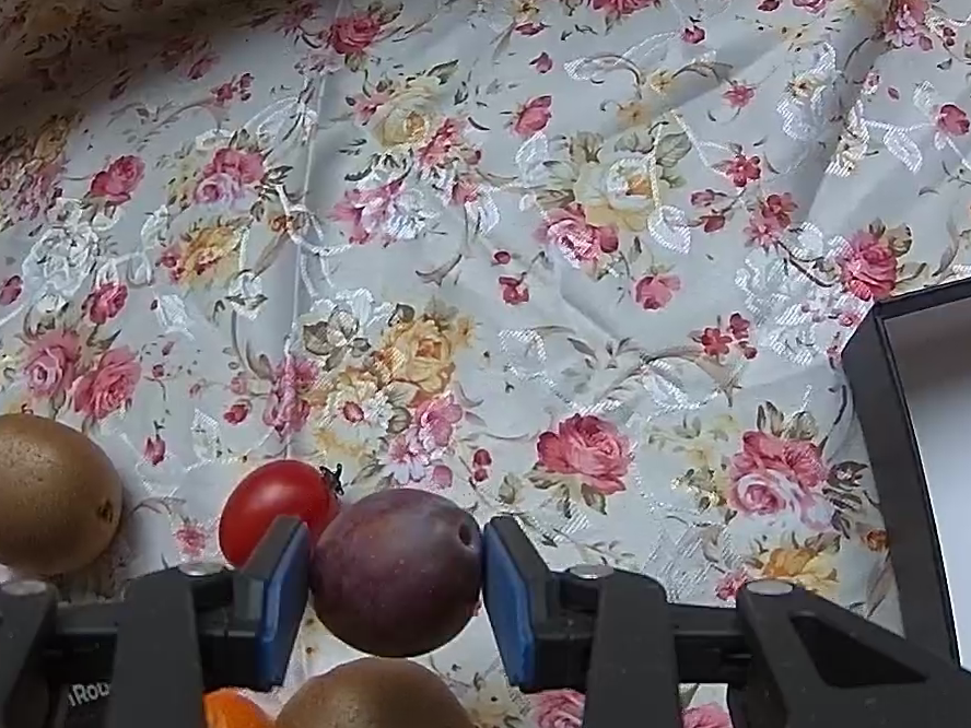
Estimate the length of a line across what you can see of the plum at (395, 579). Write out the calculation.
Real size ≈ 2.8 cm
Endpoints: (395, 489), (395, 656)
Apparent size = 656 - 489 = 167 px
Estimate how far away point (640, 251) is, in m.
0.247
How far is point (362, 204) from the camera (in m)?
0.280
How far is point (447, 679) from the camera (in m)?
0.217
